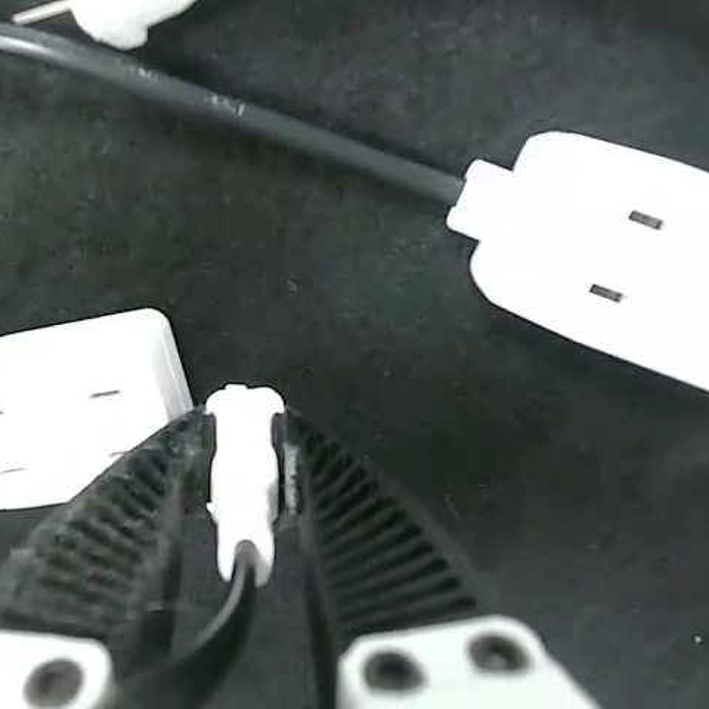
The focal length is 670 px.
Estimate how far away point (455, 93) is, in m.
0.108
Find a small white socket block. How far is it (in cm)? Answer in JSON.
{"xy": [37, 406], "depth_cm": 12.4}
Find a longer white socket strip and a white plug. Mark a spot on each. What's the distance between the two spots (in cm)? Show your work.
Longer white socket strip: pixel (629, 257), depth ≈ 9.6 cm
White plug: pixel (242, 480), depth ≈ 11.7 cm
Difference across the image ≈ 6.7 cm
Depth difference = 11.7 − 9.6 = 2.1 cm
Distance = √(difference across the image² + depth difference²) = √(6.7² + 2.1²) = 7.0 cm
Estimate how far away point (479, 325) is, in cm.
12.3
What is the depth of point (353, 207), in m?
0.116
